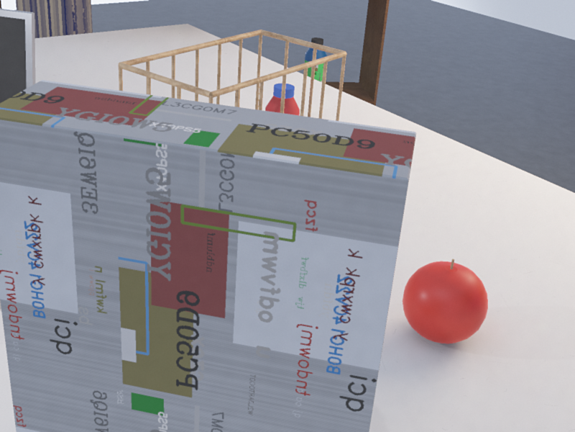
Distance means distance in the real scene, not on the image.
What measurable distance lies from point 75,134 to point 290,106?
0.747m

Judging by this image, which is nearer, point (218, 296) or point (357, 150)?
point (357, 150)

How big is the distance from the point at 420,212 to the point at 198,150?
2.288 feet

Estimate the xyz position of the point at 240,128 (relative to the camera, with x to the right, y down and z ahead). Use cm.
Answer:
(-2.2, -4.1, 35.3)

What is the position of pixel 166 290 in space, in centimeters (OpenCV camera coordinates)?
(-5.9, 3.6, 36.6)

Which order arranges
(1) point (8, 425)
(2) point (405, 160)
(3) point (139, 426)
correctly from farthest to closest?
(1) point (8, 425), (3) point (139, 426), (2) point (405, 160)

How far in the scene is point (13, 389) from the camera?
416mm

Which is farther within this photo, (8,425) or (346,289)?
(8,425)

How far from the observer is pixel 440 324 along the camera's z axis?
700 mm

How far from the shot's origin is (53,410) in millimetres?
417

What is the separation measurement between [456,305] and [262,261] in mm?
390

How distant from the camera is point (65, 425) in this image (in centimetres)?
42.1

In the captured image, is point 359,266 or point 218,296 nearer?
point 359,266

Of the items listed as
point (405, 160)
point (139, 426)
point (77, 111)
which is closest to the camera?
point (405, 160)

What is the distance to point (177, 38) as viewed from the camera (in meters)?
1.696

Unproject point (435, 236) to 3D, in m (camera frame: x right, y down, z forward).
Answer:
(0.184, 0.025, 0.936)

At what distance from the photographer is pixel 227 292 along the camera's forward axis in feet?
1.177

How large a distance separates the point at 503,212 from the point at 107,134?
2.527 feet

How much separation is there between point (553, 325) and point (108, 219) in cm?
56.8

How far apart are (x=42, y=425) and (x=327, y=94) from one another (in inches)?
41.97

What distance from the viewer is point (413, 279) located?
0.725 metres

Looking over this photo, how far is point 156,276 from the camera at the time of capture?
0.363m

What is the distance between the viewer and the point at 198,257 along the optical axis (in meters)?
0.353
